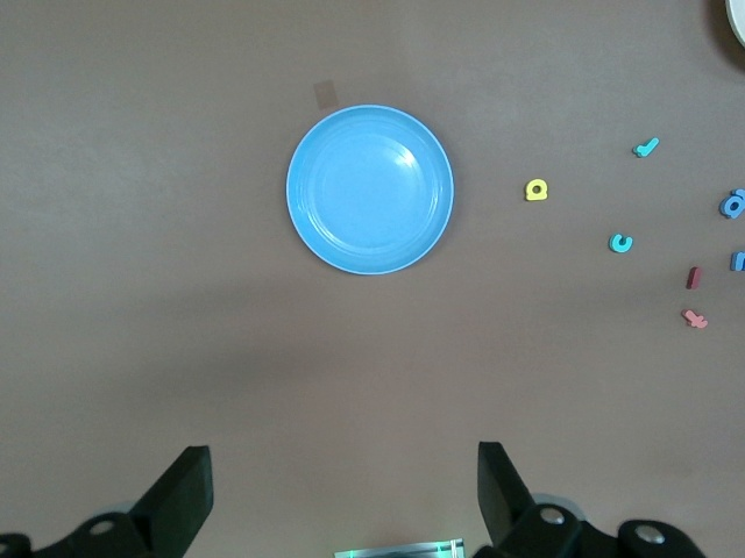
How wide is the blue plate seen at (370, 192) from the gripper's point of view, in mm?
197
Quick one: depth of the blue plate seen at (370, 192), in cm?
55.0
